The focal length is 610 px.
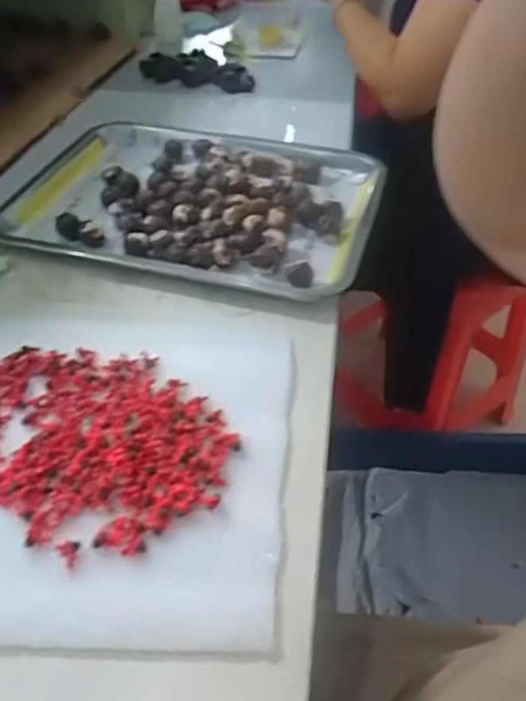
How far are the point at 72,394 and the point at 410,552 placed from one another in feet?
2.58

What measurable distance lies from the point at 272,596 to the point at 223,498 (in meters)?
0.07

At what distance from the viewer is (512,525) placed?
1075mm

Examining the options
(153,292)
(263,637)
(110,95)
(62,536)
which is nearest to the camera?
(263,637)

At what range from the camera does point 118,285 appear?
1.784 ft

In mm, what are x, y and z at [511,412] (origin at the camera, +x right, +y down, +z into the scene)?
(573, 142, 1408)

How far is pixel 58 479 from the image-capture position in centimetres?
38.5

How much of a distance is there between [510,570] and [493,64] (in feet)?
3.27

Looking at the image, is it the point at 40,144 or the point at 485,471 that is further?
the point at 485,471

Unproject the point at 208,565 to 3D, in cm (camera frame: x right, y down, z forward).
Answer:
(-3.1, 12.2, 34.7)

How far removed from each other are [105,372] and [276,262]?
0.608 feet

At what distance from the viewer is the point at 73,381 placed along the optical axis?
1.462 feet

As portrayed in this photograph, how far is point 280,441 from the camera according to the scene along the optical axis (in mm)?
419

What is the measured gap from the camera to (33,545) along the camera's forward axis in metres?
0.36

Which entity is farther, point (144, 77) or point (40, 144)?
point (144, 77)

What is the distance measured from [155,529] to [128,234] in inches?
12.00

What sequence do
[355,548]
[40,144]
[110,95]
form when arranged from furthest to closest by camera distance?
[355,548] > [110,95] > [40,144]

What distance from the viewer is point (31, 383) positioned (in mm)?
447

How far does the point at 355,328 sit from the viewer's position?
1.56 m

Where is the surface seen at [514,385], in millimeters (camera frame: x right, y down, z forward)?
(539, 75, 1308)

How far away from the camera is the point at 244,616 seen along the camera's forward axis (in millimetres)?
330

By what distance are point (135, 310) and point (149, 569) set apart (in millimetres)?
245

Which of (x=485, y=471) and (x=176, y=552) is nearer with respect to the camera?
(x=176, y=552)
